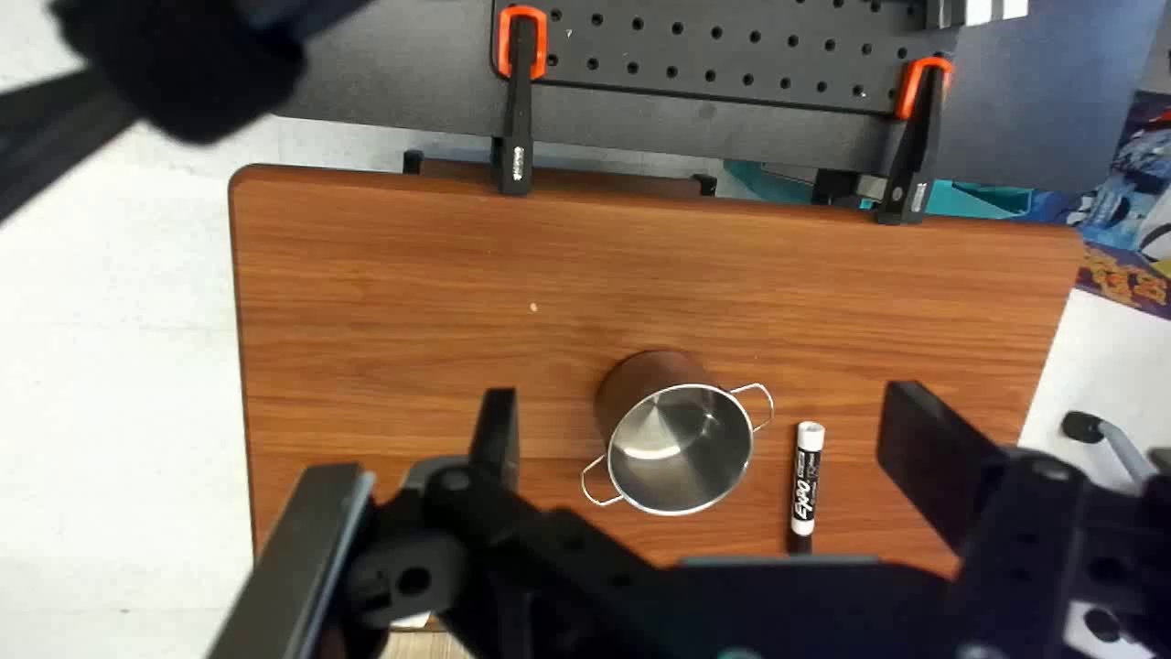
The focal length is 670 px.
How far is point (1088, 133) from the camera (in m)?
0.475
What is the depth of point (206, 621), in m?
1.431
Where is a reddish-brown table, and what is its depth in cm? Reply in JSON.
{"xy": [385, 302], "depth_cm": 44.3}
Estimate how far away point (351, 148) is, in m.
1.128
